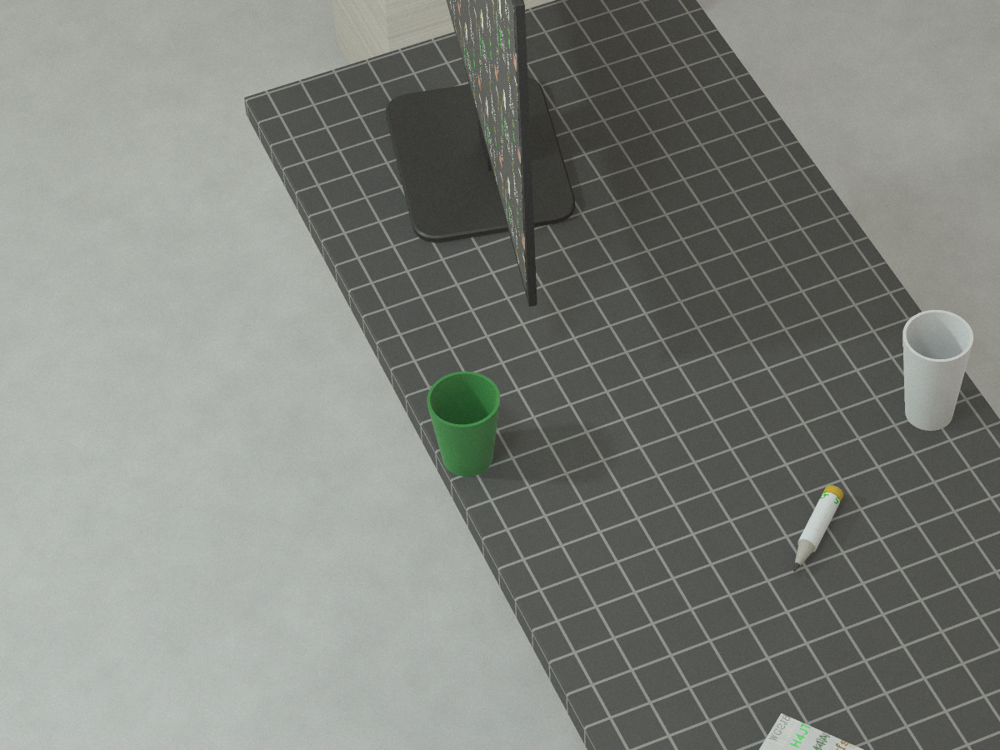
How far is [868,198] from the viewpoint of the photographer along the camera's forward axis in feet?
12.530

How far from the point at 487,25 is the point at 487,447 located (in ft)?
1.297

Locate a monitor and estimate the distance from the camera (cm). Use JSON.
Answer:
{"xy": [470, 146], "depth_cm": 296.0}

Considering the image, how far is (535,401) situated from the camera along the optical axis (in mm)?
2736

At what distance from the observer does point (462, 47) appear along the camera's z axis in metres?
2.894

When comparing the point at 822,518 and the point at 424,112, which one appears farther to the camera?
the point at 424,112

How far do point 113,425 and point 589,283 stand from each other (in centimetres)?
97.6

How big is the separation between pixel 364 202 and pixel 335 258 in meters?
0.085

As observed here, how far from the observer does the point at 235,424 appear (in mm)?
3596

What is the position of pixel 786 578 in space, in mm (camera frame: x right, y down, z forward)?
(262, 187, 2583)

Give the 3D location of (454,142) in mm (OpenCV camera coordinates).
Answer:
(-48, -244, 2964)

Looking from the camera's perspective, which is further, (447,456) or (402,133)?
(402,133)

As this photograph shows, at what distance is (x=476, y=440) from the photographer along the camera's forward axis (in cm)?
262.9

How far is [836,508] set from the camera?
2622 millimetres

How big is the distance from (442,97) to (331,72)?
134 mm

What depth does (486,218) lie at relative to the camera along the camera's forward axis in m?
2.889

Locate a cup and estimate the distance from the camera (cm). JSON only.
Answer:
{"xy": [465, 421], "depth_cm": 268.9}

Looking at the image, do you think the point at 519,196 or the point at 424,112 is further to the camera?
the point at 424,112

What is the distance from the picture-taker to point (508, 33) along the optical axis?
8.132ft
